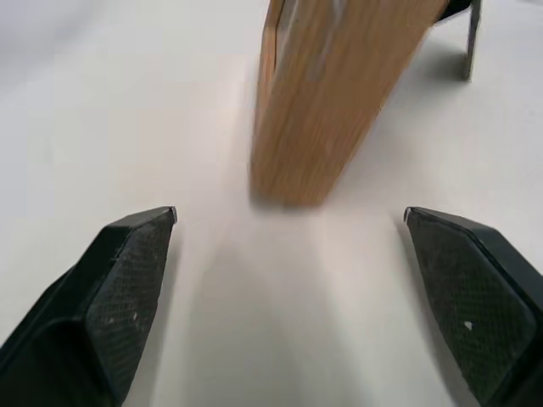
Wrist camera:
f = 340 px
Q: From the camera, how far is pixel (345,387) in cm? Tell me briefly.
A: I'd estimate 8.1 centimetres.
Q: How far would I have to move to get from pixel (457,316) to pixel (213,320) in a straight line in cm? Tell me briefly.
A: Around 6.0 centimetres.
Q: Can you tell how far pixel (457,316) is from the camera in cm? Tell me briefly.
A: The depth is 7.4 centimetres.
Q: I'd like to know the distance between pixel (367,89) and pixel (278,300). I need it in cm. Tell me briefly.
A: Straight line: 6.0 centimetres.
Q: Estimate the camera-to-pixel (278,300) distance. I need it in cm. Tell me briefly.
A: 9.5 centimetres.
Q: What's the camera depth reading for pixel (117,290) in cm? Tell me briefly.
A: 6.4 centimetres, roughly.
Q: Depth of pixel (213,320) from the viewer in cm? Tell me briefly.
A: About 9.1 centimetres from the camera.
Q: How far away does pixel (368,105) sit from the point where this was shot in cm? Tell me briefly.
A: Looks like 8.0 centimetres.
